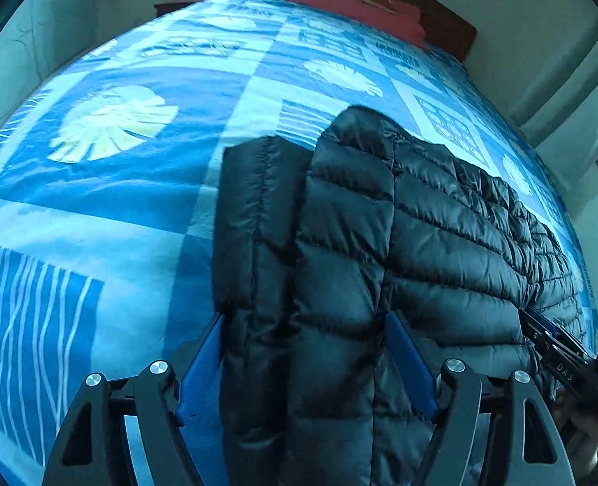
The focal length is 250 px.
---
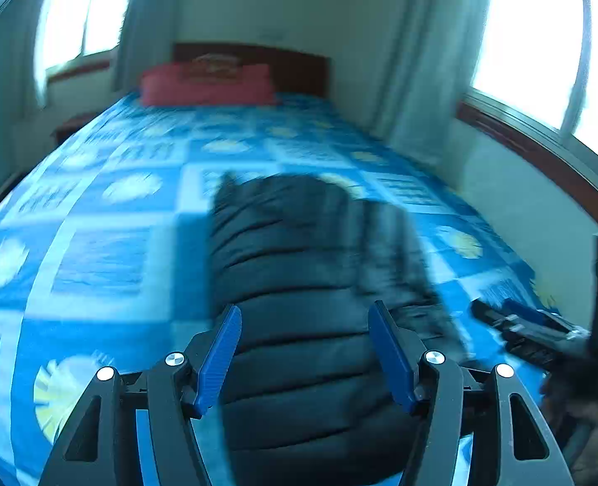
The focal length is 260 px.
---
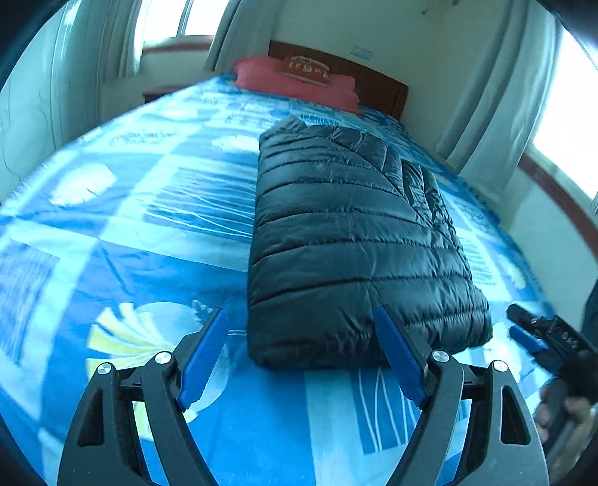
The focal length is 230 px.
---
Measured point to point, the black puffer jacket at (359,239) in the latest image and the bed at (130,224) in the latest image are 26.2 cm apart.
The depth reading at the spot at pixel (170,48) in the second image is 117.1 cm.
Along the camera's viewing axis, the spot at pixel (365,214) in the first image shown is 12.2 cm out.
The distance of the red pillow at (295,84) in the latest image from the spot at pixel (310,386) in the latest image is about 145.7 cm.
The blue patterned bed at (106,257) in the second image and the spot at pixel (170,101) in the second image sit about 117.0 cm from each other.
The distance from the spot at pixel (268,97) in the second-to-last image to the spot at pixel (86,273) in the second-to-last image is 138.9 cm.
